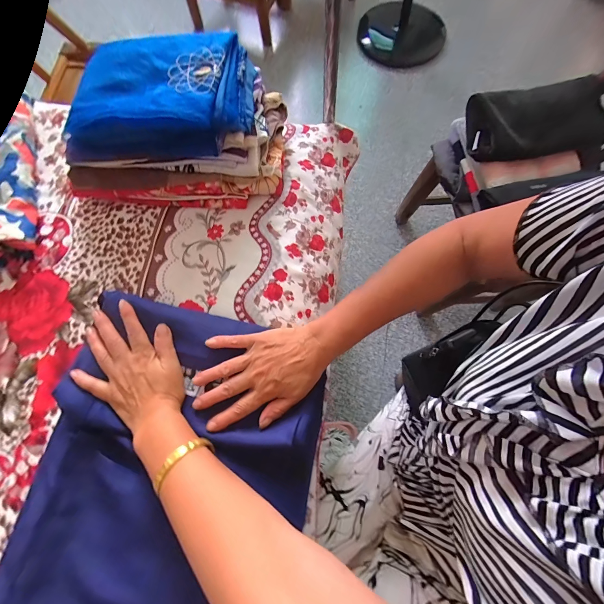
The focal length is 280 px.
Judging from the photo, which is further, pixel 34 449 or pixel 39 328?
pixel 39 328

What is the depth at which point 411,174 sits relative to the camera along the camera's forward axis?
3.272ft

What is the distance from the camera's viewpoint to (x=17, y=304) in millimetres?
399

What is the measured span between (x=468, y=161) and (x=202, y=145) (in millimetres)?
518

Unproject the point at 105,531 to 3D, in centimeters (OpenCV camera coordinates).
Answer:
(-21.6, 25.2, 31.2)

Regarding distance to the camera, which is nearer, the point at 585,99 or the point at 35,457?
the point at 35,457

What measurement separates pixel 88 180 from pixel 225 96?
0.223 meters

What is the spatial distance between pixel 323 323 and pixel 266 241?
0.488 feet

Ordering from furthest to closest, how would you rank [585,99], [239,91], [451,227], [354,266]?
[354,266] → [585,99] → [239,91] → [451,227]

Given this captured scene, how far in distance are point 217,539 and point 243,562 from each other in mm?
26

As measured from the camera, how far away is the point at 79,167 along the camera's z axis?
0.386 m

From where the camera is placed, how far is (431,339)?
0.851 meters

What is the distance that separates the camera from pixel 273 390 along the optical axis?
0.322 metres

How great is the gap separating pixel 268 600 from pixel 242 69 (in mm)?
528

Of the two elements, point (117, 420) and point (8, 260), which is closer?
point (117, 420)

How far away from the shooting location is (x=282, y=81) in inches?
46.55

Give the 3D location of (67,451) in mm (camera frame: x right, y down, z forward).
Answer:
(-267, 171, 324)

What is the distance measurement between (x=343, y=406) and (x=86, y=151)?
30.55 inches

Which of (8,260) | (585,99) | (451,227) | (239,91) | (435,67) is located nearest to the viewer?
(451,227)

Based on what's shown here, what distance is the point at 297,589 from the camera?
0.179m

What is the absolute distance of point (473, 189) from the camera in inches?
23.44

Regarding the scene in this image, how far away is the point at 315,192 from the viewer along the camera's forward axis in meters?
0.431

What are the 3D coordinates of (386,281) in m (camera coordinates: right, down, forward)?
(0.094, -0.023, 0.317)
